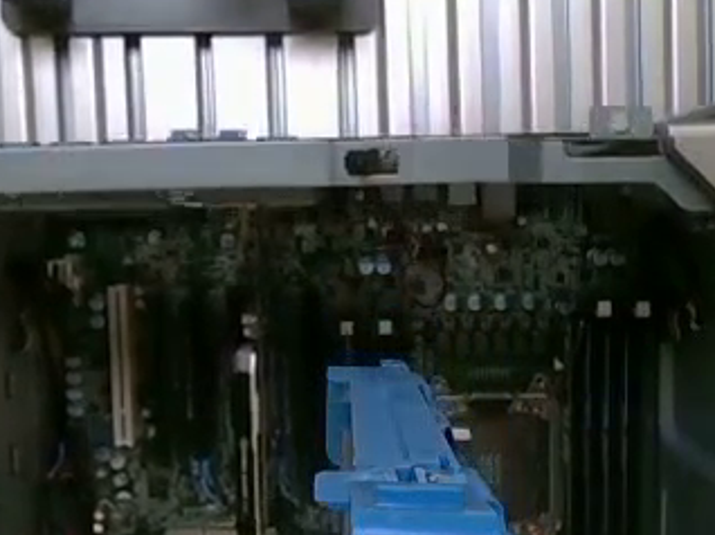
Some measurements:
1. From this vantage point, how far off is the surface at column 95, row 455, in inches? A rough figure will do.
19 inches.
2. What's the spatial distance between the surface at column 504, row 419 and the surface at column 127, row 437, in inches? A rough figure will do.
8 inches.
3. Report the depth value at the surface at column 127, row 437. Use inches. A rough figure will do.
19 inches.
